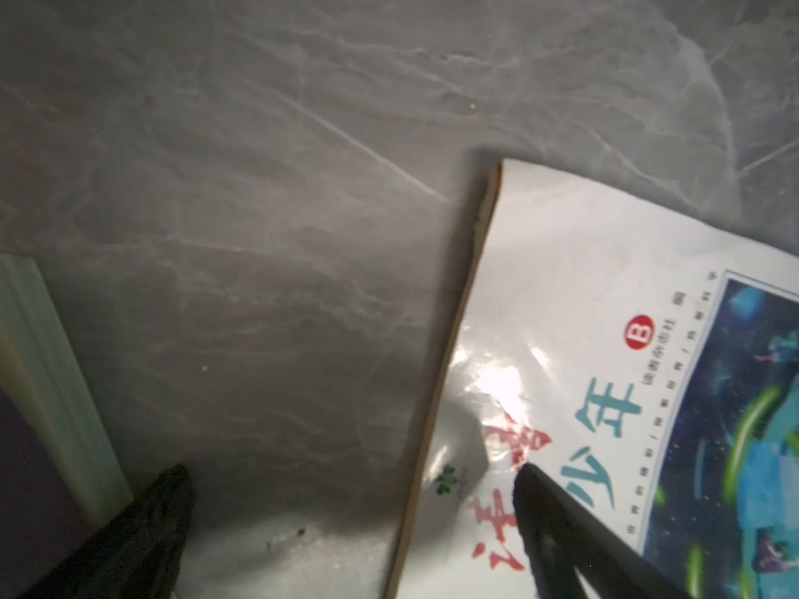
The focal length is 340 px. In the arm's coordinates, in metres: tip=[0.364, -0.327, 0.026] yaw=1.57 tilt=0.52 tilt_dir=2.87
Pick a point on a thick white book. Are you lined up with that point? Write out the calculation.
Thick white book: pixel (643, 367)
Spot straight below the gripper: (346, 473)
Offset right in the picture ≈ 0.097 m
Offset up in the picture ≈ 0.029 m
Picture right, in the arm's axes = (cos(yaw), sin(yaw)) = (cos(1.57), sin(1.57)) = (0.001, 1.000)
Picture up, in the arm's axes = (-sin(yaw), cos(yaw)) = (-1.000, 0.001)
Move = offset right × picture right + offset up × picture up = 0.097 × (0.001, 1.000) + 0.029 × (-1.000, 0.001) = (-0.029, 0.097) m
Goal = tip + move = (0.364, -0.327) + (-0.029, 0.097) = (0.335, -0.230) m
Length of the move = √((-0.029)² + 0.097²) = 0.101 m
Lined up (within 0.02 m)? 0.101 ≥ 0.02, so no
